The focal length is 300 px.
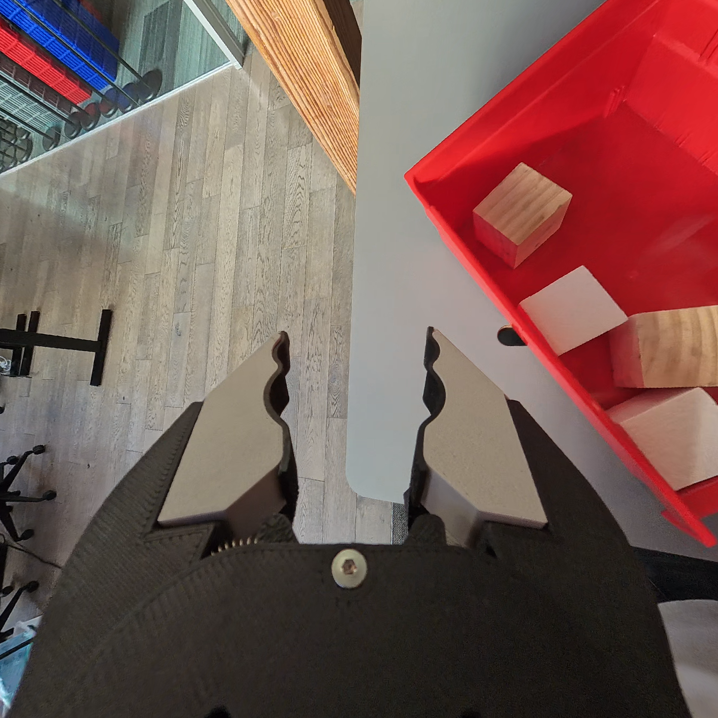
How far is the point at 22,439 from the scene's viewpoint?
2.498 m

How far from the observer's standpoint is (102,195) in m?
2.410

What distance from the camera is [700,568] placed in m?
0.279

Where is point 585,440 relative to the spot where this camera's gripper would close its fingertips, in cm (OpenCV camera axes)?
(18.7, 8.1, 9.5)

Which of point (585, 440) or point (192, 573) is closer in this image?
point (192, 573)

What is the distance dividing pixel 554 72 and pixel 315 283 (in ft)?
4.657

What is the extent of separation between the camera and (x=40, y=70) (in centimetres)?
243.4

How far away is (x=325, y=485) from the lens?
142.7 centimetres

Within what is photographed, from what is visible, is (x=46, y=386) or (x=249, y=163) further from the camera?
(x=46, y=386)

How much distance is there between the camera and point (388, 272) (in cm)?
33.1

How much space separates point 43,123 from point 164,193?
200.3 centimetres

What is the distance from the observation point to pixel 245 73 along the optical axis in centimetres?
193.2

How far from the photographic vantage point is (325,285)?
1.543m

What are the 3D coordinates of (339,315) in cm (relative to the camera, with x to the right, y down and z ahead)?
(-9.7, -21.8, 149.4)

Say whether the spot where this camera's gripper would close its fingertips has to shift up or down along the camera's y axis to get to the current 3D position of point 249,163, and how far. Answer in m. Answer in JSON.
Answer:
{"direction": "up", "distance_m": 1.176}

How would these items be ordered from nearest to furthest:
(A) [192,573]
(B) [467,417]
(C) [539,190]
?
1. (A) [192,573]
2. (B) [467,417]
3. (C) [539,190]

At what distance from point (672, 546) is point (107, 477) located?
2720 mm

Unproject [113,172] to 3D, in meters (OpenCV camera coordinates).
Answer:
(-1.944, -1.478, 2.389)

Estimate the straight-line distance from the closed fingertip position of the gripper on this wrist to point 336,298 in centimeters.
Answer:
139.2

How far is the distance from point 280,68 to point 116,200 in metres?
2.414

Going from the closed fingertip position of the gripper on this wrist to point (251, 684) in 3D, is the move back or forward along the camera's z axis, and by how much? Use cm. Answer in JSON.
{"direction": "back", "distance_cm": 11.3}

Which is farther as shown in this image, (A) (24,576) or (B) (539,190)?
(A) (24,576)

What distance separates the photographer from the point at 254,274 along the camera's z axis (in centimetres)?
172.7

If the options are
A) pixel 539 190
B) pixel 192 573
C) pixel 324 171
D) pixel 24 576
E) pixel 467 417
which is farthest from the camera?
pixel 24 576

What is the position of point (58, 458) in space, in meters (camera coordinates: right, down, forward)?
(-2.267, 0.752, 2.273)

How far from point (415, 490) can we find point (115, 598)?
2.43 inches

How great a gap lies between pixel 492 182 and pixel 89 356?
2.910 metres
